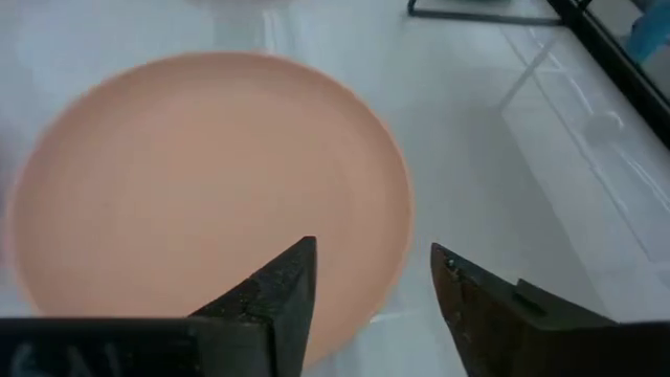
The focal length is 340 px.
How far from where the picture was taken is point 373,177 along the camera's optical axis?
0.217 metres

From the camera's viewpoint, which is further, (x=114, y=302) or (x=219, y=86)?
(x=219, y=86)

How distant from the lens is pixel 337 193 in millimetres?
209

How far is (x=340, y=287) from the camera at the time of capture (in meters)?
0.179

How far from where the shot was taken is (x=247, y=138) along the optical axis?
217mm

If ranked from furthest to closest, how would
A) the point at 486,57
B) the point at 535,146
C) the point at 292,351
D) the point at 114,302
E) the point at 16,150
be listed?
the point at 486,57 > the point at 535,146 > the point at 16,150 > the point at 114,302 > the point at 292,351

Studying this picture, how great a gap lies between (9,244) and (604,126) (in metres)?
0.410

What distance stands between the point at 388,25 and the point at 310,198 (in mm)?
199

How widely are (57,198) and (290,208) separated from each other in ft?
0.377

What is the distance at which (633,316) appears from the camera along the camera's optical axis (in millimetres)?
203

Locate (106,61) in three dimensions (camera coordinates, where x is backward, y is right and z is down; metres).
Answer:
(-0.227, -0.156, -0.087)

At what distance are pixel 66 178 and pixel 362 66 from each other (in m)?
0.211

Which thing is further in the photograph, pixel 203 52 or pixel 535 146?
pixel 535 146

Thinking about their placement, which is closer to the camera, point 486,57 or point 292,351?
point 292,351

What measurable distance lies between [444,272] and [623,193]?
9.90 inches

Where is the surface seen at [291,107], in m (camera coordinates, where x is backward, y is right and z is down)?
(-0.235, -0.031, -0.057)

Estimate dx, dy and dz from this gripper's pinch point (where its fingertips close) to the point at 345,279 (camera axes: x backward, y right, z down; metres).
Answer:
(-0.073, -0.005, 0.029)

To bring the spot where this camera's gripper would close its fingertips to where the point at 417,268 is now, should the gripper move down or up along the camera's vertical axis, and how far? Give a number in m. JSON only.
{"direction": "down", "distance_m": 0.026}

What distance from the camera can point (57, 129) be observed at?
0.560ft

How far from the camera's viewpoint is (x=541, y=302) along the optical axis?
6.4 cm

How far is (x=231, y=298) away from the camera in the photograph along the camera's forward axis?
0.066 m

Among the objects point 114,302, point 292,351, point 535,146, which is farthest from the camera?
point 535,146

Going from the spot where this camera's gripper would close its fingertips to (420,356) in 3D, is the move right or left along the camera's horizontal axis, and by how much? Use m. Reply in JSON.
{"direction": "right", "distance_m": 0.032}

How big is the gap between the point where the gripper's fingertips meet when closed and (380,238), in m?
0.090

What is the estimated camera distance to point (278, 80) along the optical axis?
237 mm

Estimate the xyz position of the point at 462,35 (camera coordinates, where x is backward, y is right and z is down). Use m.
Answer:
(-0.325, 0.122, -0.150)

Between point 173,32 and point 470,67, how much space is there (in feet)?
0.813
